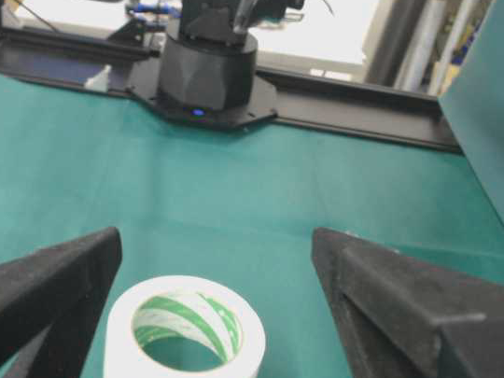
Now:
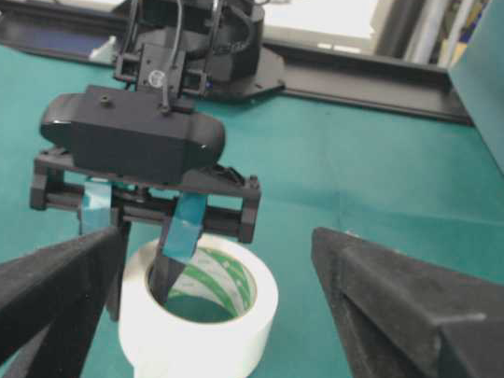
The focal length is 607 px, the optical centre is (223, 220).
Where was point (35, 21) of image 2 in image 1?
[32, 49]
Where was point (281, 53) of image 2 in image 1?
[274, 81]
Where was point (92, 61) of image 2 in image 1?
[87, 89]
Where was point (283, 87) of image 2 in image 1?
[275, 115]
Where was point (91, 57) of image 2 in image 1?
[87, 85]
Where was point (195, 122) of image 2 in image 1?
moved
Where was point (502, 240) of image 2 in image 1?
[491, 270]
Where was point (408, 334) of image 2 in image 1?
on the gripper
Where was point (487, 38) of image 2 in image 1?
[476, 69]
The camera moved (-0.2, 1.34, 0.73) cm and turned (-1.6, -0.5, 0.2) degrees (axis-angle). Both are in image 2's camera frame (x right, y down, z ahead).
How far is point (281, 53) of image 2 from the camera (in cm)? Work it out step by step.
Match in image 1: (274, 81)
Lens distortion: small
Corrected for the turn = (274, 81) rotated by (1.6, 0.5, -0.2) degrees = (279, 63)
Parallax in y = 63 - 53 = 10 px
Pixels from centre = 63 - 220 = -157 px
Depth = (focal length * move down - pixels from centre * move ahead) / parallax = (607 * 1.34 - (-157) * 0.73) / 10 = (813.38 - (-114.61)) / 10 = 927.99 / 10 = 92.8 cm
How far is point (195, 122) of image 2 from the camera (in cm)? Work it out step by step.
Match in image 1: it moved, so can't triangulate
Depth by eye: about 30.9 cm
